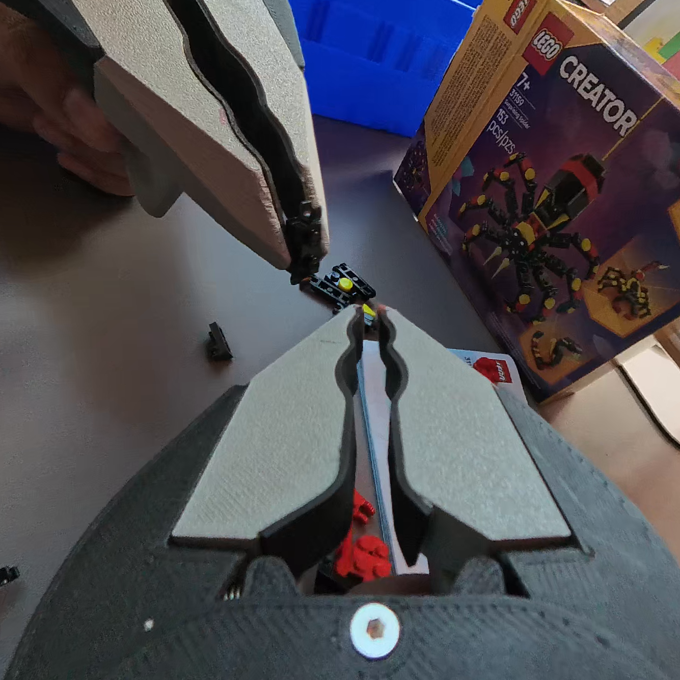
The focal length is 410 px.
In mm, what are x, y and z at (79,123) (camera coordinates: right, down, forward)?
(-82, -69, 141)

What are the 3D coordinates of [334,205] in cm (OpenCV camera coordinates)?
(-0.1, -9.0, 27.7)

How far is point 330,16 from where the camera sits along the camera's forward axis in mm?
268

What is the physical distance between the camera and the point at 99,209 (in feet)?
0.703

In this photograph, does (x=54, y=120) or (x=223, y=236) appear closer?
(x=54, y=120)

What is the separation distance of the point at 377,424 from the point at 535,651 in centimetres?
14.6

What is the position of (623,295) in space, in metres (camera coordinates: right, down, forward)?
(0.134, -0.021, 0.182)

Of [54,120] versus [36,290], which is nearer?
[54,120]

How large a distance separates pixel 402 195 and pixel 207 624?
30.6 centimetres

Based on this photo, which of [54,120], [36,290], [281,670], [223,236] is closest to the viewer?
[281,670]

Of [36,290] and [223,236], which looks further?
[223,236]

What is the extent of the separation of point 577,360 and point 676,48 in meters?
0.204

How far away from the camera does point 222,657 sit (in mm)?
48

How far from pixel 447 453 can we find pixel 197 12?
0.478 feet

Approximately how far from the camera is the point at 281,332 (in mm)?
208

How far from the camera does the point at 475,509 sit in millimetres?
66

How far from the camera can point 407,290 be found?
25.5 cm

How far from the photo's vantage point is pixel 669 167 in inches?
6.27

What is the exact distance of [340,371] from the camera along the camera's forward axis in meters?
0.102

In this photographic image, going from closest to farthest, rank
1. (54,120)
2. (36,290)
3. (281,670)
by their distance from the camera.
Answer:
(281,670)
(54,120)
(36,290)

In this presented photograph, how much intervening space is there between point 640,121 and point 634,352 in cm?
11.0

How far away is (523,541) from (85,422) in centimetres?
15.4

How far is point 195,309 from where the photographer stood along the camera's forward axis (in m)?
0.199
